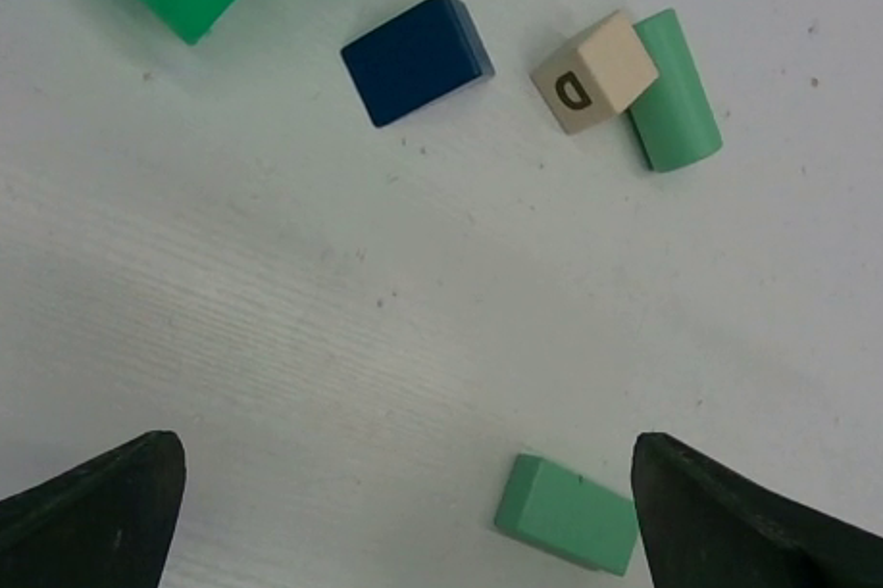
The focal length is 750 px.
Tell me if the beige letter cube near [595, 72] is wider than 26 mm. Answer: yes
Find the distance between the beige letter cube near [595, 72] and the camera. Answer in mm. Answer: Estimated at 274 mm.
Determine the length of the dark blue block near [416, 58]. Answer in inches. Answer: Looks like 1.8 in.
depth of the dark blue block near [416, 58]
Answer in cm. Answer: The dark blue block near [416, 58] sits about 25.0 cm away.
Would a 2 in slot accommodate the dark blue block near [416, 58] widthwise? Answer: yes
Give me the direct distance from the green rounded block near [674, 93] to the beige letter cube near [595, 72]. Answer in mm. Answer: I'd say 39 mm.
